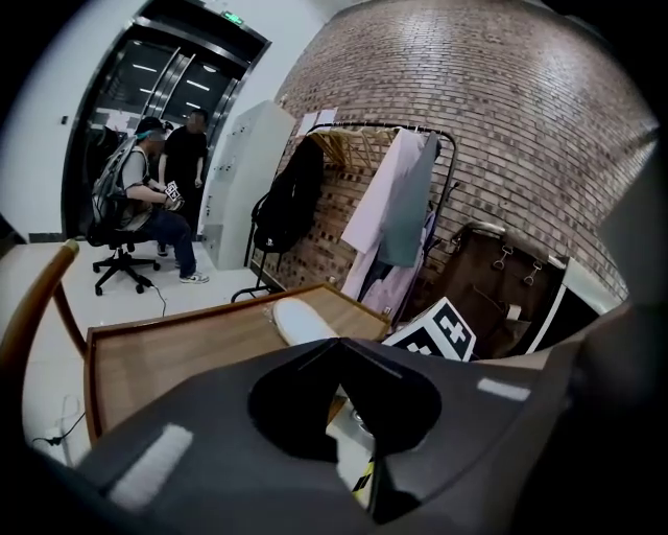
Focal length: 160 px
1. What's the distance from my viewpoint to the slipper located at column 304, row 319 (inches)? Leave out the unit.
13.0
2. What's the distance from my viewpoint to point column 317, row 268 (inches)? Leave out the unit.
50.2
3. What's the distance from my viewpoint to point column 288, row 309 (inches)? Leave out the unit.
13.7
